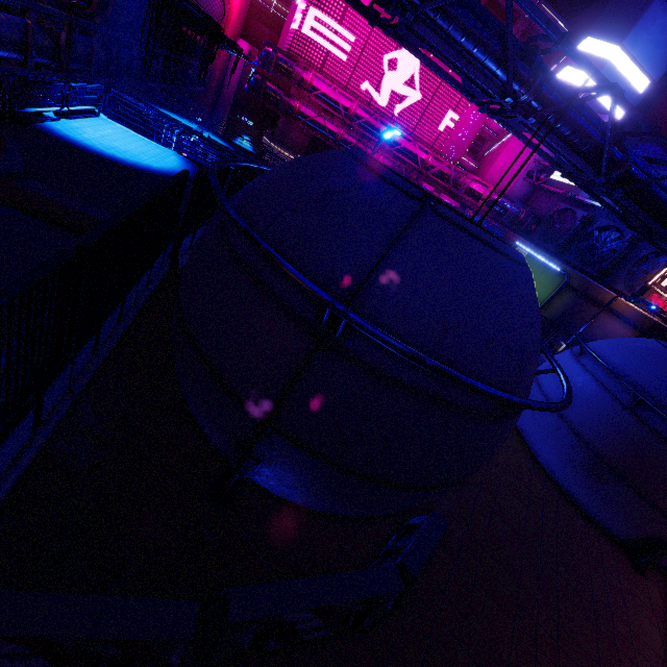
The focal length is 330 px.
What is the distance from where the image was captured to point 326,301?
146 inches

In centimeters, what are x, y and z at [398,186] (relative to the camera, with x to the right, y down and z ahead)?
(94, -213, 482)

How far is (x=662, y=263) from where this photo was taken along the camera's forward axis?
23.6 m

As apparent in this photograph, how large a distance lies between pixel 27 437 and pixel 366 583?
187 inches

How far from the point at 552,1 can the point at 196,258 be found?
56.4 meters

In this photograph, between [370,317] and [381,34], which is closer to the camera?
[370,317]

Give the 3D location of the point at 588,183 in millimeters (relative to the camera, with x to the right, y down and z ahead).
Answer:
(10464, -6141, 13695)

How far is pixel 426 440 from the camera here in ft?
14.9

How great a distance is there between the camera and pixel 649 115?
34.9m

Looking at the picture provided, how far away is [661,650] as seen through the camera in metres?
7.42

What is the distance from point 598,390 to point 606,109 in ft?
128

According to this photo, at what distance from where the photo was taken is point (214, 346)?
15.8ft

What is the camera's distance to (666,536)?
29.8 ft

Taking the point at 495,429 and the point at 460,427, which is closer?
the point at 460,427

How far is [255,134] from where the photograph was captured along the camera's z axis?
48.4 m

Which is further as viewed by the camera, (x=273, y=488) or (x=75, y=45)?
(x=75, y=45)

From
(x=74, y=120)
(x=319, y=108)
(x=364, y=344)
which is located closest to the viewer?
(x=364, y=344)

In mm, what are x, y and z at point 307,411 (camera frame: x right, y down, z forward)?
(-336, 1021, 4387)

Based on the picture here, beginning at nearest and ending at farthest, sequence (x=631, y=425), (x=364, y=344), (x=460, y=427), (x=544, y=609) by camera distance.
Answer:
(x=364, y=344) → (x=460, y=427) → (x=544, y=609) → (x=631, y=425)

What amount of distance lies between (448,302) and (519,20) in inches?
1818

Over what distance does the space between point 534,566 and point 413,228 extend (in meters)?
8.07

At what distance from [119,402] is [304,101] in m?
36.5

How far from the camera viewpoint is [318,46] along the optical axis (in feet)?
105
